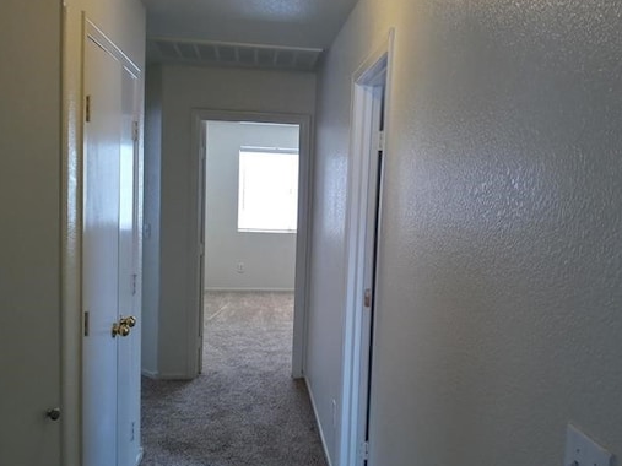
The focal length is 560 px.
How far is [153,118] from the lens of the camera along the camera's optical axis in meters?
4.13

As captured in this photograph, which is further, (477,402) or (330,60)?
(330,60)

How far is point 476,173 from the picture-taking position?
3.84 feet

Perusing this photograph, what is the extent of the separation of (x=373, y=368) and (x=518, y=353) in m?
1.15

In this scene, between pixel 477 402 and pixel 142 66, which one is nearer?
pixel 477 402

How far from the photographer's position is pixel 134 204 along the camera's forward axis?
2.67m

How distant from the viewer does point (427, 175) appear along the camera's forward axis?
151cm

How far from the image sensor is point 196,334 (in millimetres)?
4243

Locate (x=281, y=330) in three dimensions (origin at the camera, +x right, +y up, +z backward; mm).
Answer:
(-297, -994, -5744)

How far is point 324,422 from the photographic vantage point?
317cm

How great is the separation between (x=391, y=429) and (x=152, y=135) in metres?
3.05

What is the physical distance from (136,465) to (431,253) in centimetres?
213

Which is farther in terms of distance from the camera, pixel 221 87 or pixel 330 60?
pixel 221 87

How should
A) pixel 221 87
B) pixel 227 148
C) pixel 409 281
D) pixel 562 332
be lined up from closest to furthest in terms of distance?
pixel 562 332 < pixel 409 281 < pixel 221 87 < pixel 227 148

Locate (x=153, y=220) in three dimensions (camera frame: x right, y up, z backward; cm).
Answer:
(-114, 9, -418)

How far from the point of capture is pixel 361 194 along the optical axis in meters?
2.49

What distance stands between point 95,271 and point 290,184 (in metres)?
6.08

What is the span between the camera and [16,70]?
1.52m

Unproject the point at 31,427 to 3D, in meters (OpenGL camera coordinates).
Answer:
(-0.78, -0.54, -1.61)

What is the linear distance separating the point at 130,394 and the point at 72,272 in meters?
1.14

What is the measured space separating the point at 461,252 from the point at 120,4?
1.89 m

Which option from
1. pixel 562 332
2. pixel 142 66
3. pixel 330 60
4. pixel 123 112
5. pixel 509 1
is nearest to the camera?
pixel 562 332

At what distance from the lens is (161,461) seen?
2.92 metres
